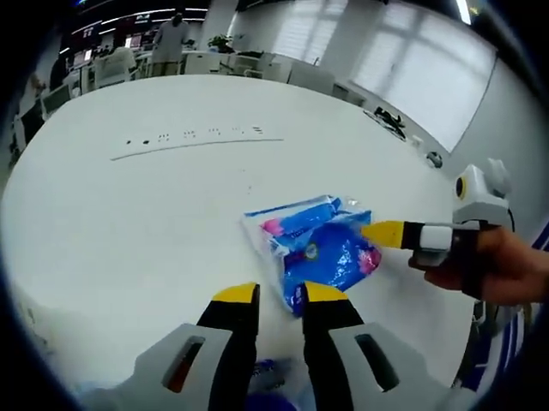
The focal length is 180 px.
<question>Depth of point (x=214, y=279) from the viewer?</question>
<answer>5.2 inches</answer>
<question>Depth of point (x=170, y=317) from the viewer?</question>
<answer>3.9 inches</answer>
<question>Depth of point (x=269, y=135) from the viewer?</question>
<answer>12.5 inches</answer>
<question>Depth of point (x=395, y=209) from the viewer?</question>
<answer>11.7 inches</answer>
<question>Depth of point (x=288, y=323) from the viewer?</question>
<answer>5.0 inches</answer>
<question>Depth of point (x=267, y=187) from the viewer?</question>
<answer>8.8 inches</answer>
